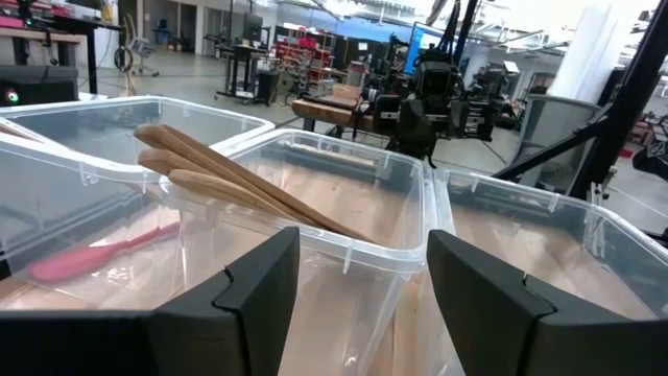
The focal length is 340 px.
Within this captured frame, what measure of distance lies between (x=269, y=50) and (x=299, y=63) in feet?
1.777

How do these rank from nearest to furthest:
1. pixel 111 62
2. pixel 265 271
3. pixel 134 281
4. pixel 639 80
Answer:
pixel 265 271, pixel 134 281, pixel 639 80, pixel 111 62

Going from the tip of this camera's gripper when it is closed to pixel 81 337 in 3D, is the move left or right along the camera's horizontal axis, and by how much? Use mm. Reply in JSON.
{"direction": "left", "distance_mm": 36}

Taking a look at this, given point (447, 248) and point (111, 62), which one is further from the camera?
point (111, 62)

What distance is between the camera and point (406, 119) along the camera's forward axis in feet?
1.828

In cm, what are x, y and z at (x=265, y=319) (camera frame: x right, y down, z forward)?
(-1.4, 2.6, 6.9)

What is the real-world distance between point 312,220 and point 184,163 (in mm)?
92

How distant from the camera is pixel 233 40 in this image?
5.457 meters

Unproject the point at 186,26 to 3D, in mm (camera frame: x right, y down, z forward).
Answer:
(-2473, -2701, 5535)

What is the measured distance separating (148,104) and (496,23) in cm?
510.6

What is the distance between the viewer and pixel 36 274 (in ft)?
1.048

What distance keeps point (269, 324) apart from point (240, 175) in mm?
171

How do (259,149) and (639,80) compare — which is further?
(639,80)

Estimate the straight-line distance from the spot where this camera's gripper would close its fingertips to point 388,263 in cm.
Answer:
10.1

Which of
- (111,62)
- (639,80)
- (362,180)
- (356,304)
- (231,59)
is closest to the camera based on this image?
(356,304)

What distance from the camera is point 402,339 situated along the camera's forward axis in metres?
0.333

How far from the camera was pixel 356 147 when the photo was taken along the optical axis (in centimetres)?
43.3

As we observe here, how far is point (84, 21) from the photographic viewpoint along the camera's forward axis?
3.085 meters

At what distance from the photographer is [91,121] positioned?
0.388 metres

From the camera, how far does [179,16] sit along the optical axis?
545.0 cm

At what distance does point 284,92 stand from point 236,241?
5507 millimetres

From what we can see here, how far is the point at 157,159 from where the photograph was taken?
0.212m

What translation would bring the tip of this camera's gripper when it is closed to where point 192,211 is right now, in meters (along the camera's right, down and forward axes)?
(-0.106, -0.005, 0.116)

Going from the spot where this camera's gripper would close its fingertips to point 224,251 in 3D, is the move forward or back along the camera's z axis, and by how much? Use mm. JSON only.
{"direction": "forward", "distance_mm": 134}

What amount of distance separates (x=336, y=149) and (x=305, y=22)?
548.4 cm

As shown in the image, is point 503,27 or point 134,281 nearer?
point 134,281

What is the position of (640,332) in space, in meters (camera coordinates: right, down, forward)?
(0.037, 0.017, 0.041)
